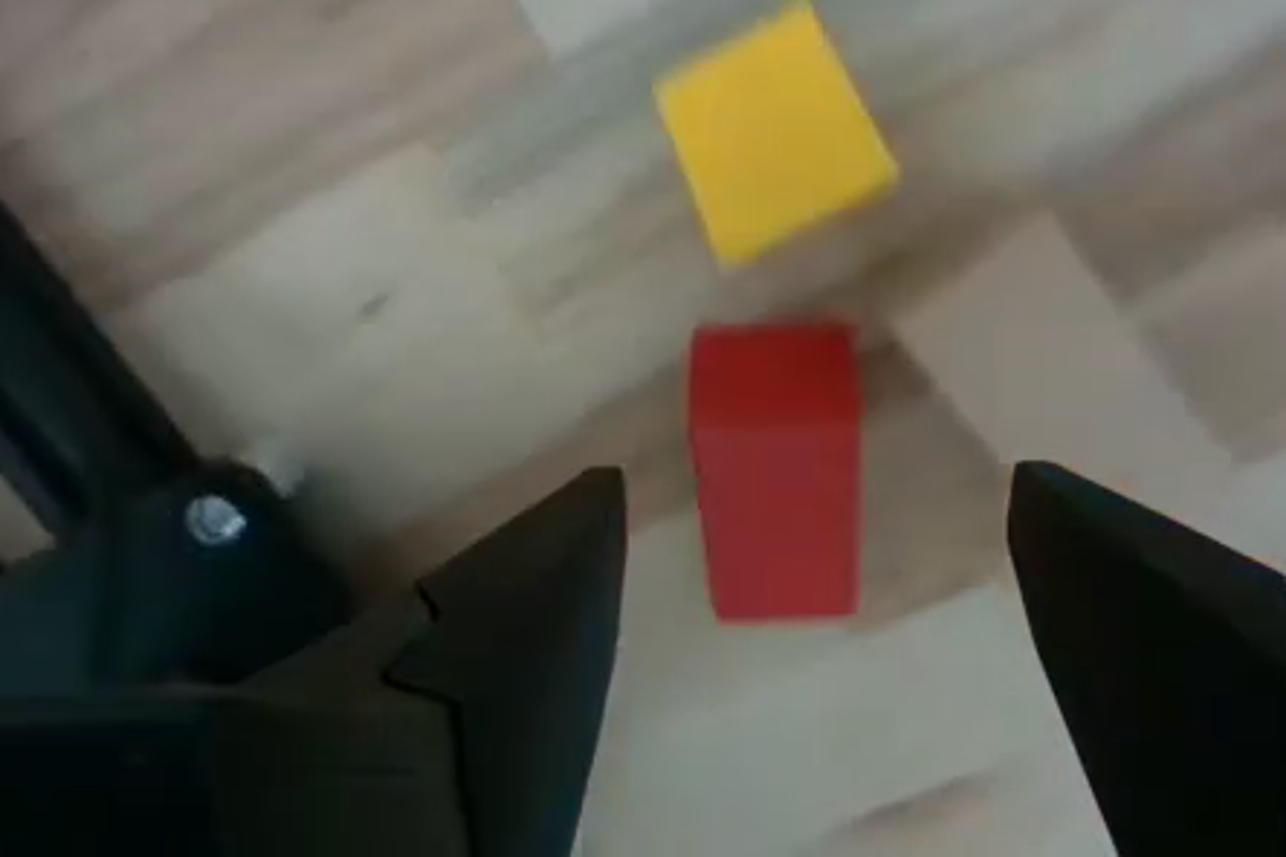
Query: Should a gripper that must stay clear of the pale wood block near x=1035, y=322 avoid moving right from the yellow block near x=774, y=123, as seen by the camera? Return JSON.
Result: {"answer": "yes"}
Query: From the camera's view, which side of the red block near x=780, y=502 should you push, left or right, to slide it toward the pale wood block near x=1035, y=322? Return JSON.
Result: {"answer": "left"}
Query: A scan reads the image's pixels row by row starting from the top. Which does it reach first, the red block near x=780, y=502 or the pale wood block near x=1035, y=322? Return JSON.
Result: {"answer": "the pale wood block"}
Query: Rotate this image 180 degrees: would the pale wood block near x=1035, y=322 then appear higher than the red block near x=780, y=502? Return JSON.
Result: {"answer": "no"}
